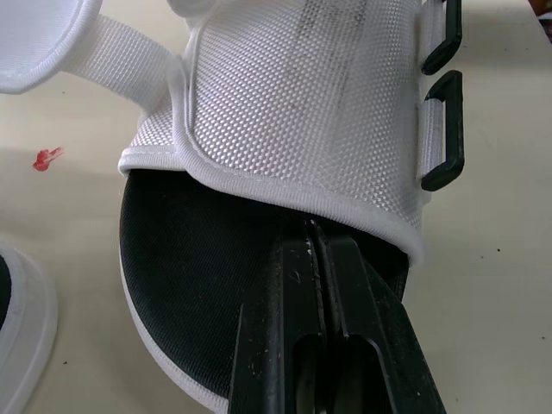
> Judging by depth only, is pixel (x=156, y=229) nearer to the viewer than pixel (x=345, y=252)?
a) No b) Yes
a
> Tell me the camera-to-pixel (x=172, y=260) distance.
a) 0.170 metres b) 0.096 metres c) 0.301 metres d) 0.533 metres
b
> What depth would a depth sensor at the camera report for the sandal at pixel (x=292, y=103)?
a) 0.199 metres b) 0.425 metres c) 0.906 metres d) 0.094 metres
d
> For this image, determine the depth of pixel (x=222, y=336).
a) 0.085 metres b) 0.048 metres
a
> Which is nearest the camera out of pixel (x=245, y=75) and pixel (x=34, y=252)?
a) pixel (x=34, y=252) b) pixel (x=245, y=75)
b
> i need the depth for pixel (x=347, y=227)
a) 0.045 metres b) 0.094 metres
b
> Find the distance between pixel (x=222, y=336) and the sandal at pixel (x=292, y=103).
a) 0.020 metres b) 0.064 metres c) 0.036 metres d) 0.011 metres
b
